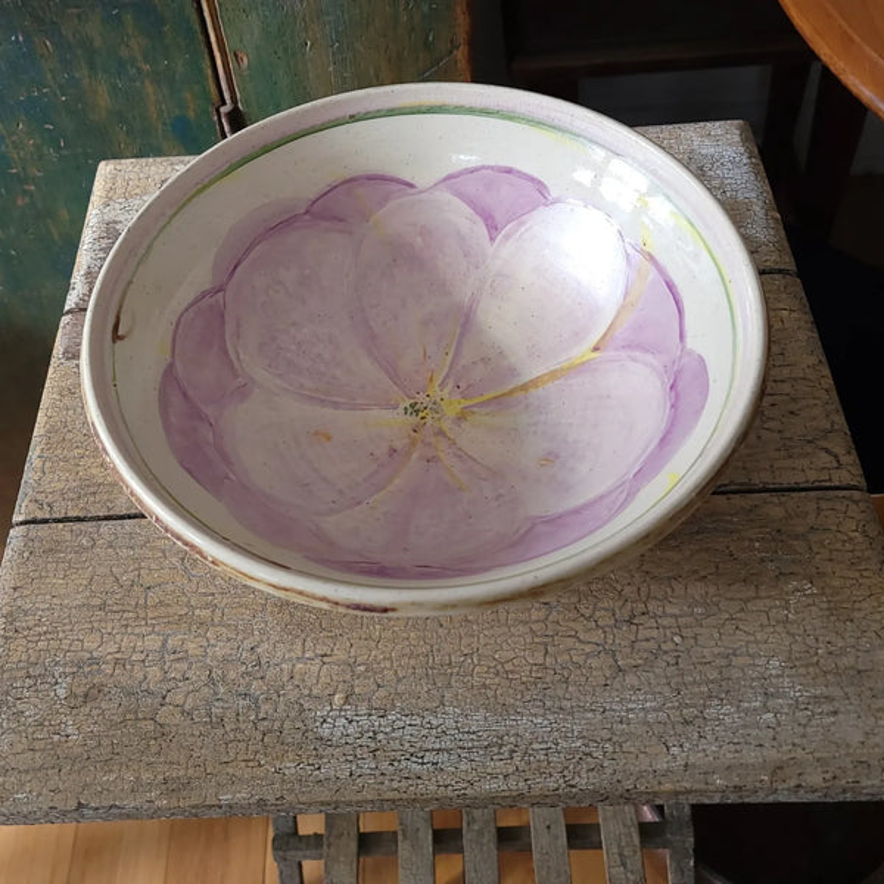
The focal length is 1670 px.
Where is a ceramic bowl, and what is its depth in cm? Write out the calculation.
Pixel: (425, 349)
Opposite edges: (83, 379), (760, 320)
Size in pixels = sqrt((760 - 83)^2 + (379 - 320)^2) = 680 px
Real size ≈ 33.4 cm
Distance from the camera = focal length * real size / size in pixels = 1670 * 33.4 / 680 = 82.0 cm
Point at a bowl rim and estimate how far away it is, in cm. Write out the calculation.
Pixel: (422, 590)
Opposite edges: (80, 372), (763, 330)
Size in pixels = sqrt((763 - 80)^2 + (372 - 330)^2) = 684 px
Real size ≈ 30.7 cm
Distance from the camera = focal length * real size / size in pixels = 1670 * 30.7 / 684 = 75.0 cm
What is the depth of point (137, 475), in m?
0.72
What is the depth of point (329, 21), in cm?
108.9
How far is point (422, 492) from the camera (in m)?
0.80
